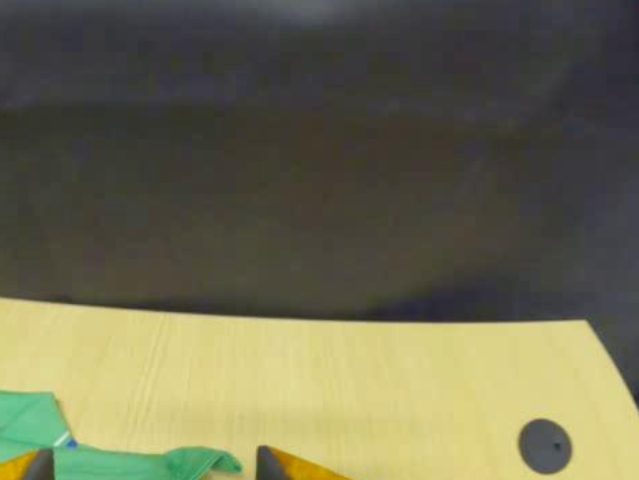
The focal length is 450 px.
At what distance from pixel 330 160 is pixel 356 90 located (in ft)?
0.165

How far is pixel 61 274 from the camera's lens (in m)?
0.274

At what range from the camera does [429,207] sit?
295mm

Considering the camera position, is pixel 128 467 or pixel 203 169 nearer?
pixel 128 467

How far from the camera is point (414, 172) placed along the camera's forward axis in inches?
10.90

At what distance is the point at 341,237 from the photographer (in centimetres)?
29.6

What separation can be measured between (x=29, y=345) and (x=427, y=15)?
34.8 centimetres

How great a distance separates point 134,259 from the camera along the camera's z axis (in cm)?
27.8

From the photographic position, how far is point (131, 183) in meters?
0.245

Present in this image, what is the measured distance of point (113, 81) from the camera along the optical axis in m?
0.207

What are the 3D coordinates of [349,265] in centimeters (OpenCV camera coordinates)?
(2.2, 2.0, 31.2)

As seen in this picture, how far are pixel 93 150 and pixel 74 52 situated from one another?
69 mm

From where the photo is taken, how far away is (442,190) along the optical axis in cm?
28.9

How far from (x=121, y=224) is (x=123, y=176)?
0.039 m

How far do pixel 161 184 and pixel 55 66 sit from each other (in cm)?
10.4

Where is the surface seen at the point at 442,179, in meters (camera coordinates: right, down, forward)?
(0.085, -0.045, 0.284)

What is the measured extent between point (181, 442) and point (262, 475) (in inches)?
3.85

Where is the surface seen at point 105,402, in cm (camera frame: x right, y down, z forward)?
(-11.9, 11.0, 21.7)

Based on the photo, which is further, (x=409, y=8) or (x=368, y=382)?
(x=368, y=382)

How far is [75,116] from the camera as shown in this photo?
213mm

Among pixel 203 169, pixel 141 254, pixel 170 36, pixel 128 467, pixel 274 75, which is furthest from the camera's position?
pixel 141 254

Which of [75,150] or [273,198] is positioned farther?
[273,198]

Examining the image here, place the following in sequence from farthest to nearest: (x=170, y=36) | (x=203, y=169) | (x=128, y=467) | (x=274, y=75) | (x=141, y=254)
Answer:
1. (x=141, y=254)
2. (x=203, y=169)
3. (x=274, y=75)
4. (x=170, y=36)
5. (x=128, y=467)
